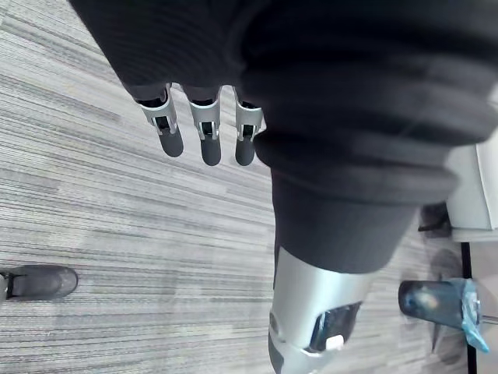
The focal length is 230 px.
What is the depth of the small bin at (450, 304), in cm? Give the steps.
Physical size ≈ 23.7 cm
Edge pixels: (441, 324), (463, 278)
Size in the image = √((463 − 441)² + (324 − 278)²) = 51 px
Depth = focal length × physical size ÷ size in the image = 230 × 23.7 ÷ 51 = 106.9 cm
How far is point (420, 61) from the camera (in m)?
0.039
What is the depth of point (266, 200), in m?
0.748
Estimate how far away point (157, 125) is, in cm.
14.7
